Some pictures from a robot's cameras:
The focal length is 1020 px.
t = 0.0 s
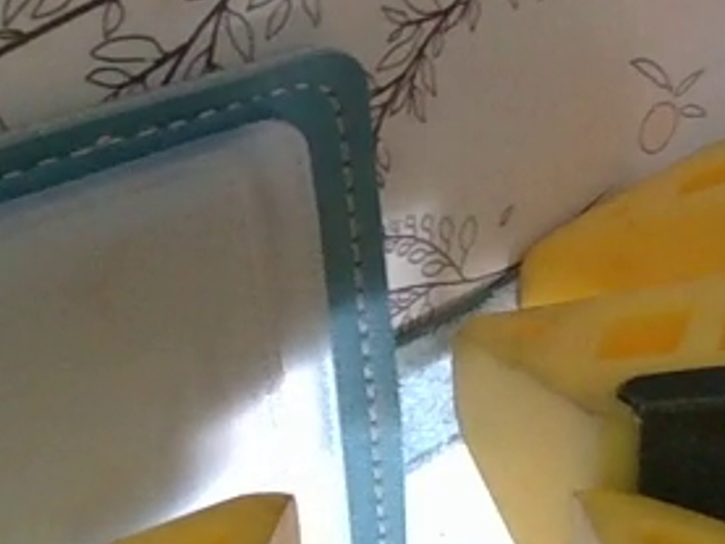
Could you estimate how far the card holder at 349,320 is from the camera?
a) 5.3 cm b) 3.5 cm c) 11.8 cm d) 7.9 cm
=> c
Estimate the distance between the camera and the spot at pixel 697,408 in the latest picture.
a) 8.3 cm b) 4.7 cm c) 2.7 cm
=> a
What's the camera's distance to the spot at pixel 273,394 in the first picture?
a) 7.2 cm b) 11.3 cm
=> b
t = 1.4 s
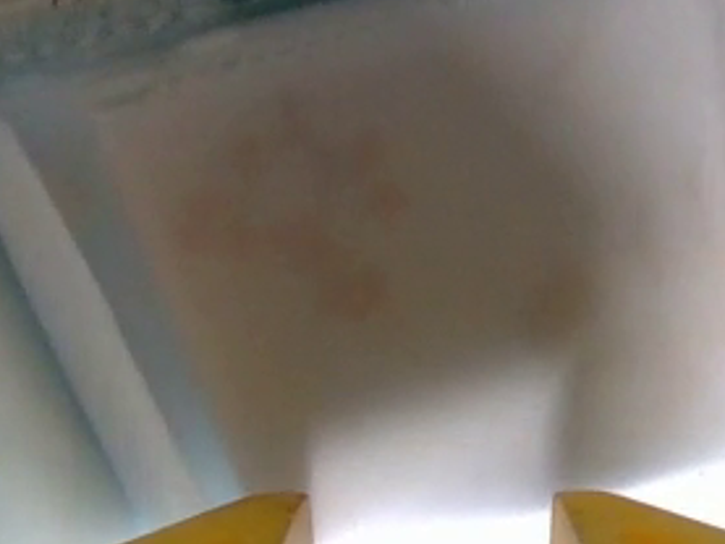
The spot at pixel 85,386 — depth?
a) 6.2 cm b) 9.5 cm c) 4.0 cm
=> b
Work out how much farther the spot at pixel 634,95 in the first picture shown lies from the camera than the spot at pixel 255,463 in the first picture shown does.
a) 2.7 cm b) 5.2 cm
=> a
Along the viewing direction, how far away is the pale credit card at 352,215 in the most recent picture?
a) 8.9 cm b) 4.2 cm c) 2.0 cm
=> a
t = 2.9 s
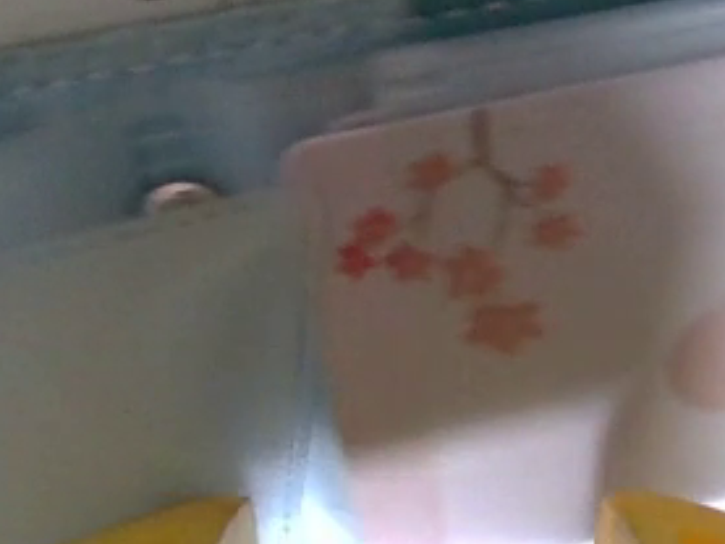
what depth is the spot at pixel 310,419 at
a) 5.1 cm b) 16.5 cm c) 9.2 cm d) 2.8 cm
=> c
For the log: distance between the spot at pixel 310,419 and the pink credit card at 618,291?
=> 2.9 cm
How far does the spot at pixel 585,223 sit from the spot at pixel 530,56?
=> 1.6 cm
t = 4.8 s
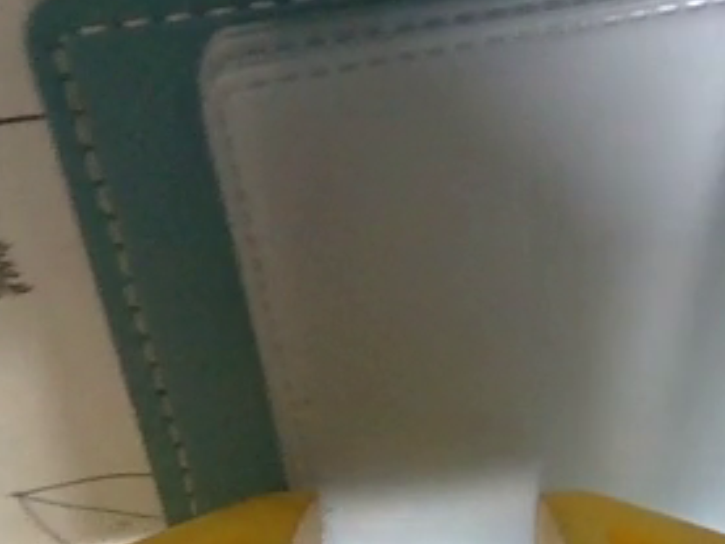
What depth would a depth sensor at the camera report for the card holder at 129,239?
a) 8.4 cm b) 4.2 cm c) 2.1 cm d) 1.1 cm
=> a
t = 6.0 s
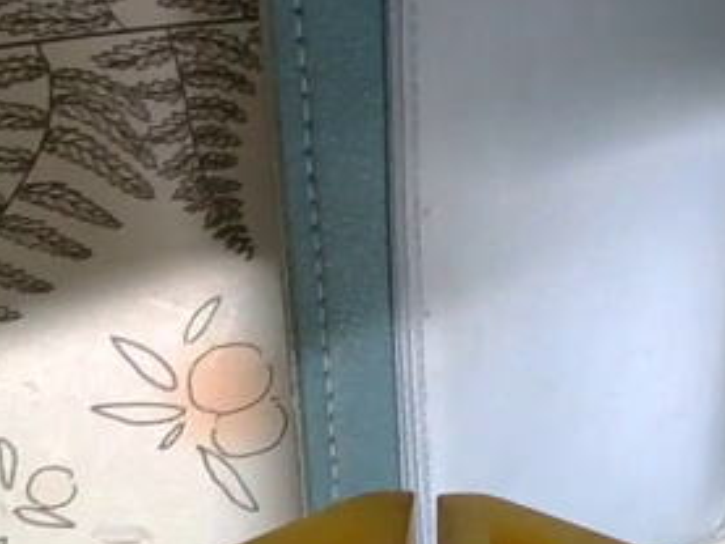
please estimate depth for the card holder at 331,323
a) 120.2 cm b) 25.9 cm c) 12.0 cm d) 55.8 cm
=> c
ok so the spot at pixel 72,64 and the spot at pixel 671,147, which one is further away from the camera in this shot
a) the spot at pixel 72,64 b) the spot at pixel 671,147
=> b
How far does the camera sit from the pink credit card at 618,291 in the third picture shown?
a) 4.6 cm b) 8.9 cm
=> b
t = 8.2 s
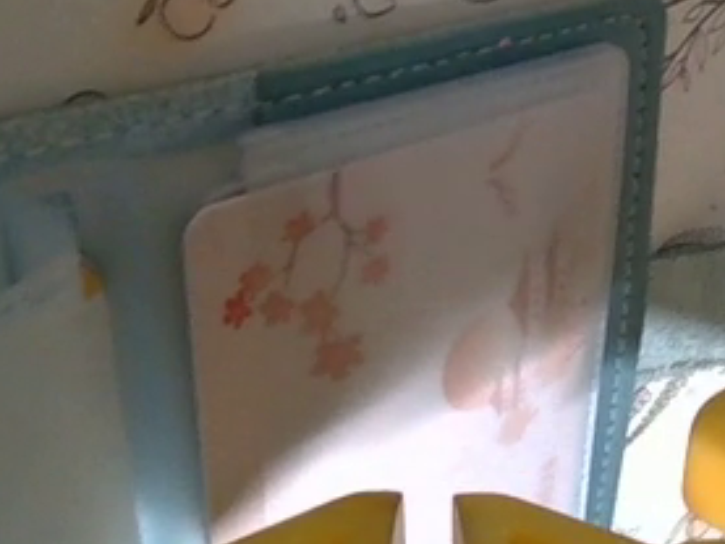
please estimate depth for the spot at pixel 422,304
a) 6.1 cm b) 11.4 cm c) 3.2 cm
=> b
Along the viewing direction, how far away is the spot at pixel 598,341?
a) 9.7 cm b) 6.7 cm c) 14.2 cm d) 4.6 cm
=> c
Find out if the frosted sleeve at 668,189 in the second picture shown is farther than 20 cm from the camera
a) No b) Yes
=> a
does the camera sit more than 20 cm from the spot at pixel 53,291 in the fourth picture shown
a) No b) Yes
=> a
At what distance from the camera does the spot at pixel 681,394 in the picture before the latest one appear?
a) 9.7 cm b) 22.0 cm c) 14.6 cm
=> c
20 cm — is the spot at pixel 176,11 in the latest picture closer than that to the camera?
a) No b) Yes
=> b
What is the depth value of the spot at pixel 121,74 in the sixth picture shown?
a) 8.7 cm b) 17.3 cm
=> a
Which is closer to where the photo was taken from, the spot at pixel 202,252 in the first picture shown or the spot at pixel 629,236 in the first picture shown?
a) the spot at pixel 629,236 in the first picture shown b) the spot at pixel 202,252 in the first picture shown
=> b
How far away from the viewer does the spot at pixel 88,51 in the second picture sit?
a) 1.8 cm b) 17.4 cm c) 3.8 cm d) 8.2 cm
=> d
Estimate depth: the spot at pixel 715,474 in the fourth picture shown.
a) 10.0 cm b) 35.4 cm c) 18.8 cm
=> a
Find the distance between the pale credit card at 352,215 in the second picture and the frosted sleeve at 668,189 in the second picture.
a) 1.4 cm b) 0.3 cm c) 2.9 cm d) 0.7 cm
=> c
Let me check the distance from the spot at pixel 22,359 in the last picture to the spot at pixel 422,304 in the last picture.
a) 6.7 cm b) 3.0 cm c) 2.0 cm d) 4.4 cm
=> d
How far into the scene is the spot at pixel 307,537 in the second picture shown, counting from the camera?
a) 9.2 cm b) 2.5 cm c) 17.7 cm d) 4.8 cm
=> a
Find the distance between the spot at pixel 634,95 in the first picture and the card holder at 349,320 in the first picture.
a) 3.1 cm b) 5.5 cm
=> b
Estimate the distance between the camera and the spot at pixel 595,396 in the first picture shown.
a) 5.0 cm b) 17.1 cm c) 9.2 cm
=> c
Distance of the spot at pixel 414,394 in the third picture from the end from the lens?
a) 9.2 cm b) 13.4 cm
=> a
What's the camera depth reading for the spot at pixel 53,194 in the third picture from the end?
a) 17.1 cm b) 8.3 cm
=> b
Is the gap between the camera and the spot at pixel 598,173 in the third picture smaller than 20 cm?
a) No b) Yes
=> b
